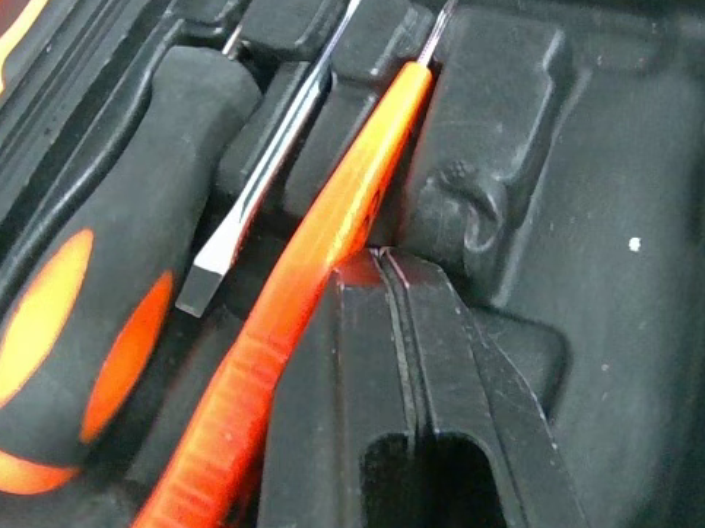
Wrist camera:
Prompt: What's the camera's distance to pixel 314,288 in cm? Answer in JSON.
Response: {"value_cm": 9.2}

Prompt: How far away does pixel 673,222 sit from the point where this was shot in cm? Answer in JSON.
Response: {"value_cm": 10.5}

Prompt: Next: pixel 40,120 or pixel 234,377, which is closer to the camera? Answer in JSON.
Response: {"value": "pixel 234,377"}

